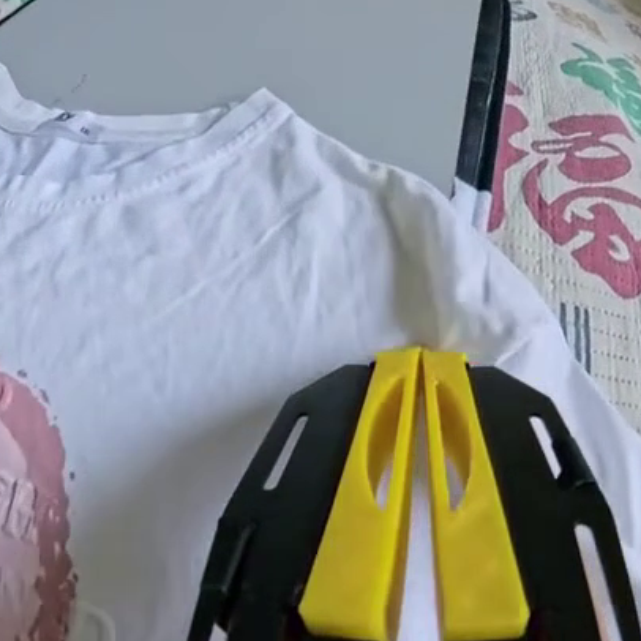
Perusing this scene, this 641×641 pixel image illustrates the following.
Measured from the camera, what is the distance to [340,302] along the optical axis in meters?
0.24

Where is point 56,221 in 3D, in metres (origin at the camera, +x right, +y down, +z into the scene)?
(-0.169, -0.064, 0.262)

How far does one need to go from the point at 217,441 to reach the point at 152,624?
90mm

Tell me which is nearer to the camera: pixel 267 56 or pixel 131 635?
pixel 131 635

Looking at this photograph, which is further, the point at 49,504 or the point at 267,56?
the point at 267,56

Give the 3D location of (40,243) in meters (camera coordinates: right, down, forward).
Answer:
(-0.174, -0.049, 0.254)

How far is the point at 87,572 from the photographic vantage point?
0.570ft

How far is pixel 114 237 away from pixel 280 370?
5.20 inches

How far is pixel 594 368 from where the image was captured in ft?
0.83

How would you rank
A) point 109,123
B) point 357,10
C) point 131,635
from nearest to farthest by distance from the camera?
point 131,635, point 109,123, point 357,10

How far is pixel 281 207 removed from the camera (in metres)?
0.28

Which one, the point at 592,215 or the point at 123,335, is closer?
the point at 123,335

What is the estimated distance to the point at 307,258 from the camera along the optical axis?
0.26 meters

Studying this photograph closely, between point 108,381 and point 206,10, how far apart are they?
411mm

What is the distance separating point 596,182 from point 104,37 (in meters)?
0.50

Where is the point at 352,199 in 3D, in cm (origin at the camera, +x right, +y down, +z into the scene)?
(1.8, -7.5, 27.5)

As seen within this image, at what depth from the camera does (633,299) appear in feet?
0.94

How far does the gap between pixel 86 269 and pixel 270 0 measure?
0.38 m

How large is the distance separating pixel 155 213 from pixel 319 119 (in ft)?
0.47

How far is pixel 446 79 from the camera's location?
0.38m

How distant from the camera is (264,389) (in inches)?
8.70

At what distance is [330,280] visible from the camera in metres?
0.25

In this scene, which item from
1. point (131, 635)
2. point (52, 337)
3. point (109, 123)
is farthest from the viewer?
point (109, 123)
